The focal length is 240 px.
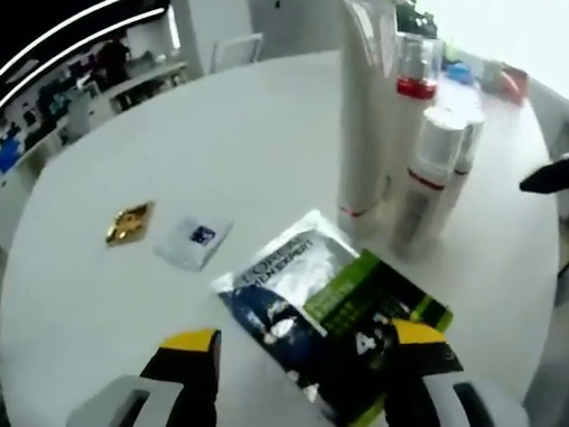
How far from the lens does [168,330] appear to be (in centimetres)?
16.1

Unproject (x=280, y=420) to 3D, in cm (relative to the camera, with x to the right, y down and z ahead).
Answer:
(-0.4, 13.2, 10.9)

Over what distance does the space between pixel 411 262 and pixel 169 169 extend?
33.7 centimetres

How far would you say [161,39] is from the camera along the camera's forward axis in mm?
2966

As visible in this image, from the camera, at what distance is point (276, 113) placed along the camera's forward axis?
426mm

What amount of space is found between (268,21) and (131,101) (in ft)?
7.173

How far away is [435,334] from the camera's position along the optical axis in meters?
0.081

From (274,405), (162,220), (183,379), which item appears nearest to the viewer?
(183,379)

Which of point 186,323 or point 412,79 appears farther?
point 186,323

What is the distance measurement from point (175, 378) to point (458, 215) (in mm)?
279

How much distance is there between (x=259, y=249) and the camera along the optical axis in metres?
0.209

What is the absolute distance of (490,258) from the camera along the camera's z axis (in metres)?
0.167

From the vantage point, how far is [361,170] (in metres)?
0.156

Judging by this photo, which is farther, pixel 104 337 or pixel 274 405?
pixel 104 337

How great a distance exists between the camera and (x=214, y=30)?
201.0 cm

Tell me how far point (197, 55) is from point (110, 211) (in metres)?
2.642

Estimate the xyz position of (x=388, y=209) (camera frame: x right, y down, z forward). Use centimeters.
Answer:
(10.2, -0.5, 22.0)
